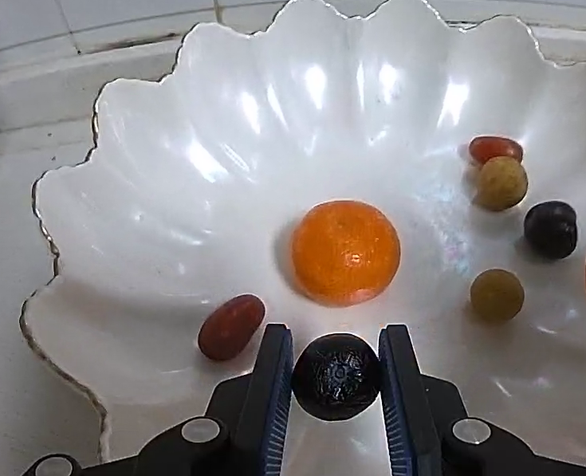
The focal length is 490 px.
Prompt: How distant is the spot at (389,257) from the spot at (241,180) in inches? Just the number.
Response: 3.6

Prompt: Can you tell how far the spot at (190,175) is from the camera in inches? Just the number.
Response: 9.3

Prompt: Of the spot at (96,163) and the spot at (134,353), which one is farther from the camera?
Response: spot at (96,163)

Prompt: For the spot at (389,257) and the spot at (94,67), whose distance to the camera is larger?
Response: spot at (94,67)

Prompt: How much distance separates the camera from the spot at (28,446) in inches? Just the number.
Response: 7.3

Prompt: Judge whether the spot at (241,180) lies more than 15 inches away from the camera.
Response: no

